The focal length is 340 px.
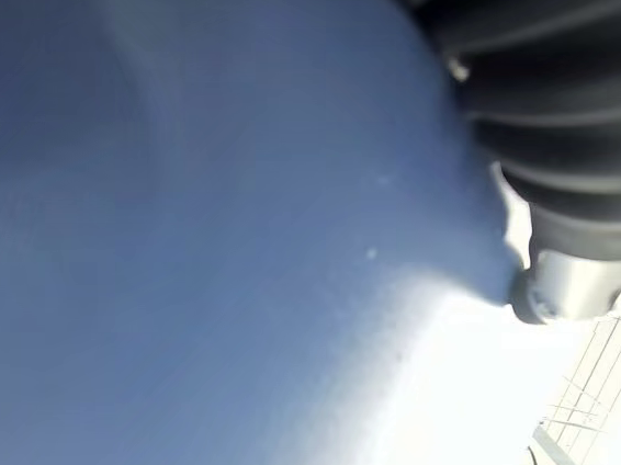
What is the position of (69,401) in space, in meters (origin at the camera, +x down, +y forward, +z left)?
(0.032, 0.064, 0.045)

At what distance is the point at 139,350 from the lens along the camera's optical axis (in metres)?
0.068

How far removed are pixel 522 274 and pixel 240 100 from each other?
0.307 feet

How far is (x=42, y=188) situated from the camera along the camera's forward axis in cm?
6.0

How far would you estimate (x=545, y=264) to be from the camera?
9.7cm

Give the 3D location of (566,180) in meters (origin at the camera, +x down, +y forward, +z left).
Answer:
(-0.011, 0.073, -0.056)

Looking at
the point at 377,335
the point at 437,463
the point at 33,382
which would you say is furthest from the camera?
the point at 437,463

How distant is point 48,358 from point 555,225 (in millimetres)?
115

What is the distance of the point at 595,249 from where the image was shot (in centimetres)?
8.6

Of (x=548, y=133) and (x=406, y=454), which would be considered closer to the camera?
(x=548, y=133)

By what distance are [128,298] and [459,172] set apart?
80mm

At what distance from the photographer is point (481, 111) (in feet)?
0.254

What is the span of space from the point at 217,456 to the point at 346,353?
5.8 cm

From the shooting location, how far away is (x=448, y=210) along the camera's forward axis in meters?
0.087

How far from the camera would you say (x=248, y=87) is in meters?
0.068

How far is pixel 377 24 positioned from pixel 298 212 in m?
0.041

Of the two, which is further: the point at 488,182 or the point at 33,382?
the point at 488,182

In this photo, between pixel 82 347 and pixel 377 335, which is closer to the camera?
pixel 82 347

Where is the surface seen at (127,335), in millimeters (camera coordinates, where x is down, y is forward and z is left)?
(20, 67, 35)

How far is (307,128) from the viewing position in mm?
72

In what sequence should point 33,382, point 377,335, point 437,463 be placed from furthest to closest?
point 437,463 > point 377,335 > point 33,382

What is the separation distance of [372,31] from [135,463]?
0.376 ft

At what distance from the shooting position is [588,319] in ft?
0.326
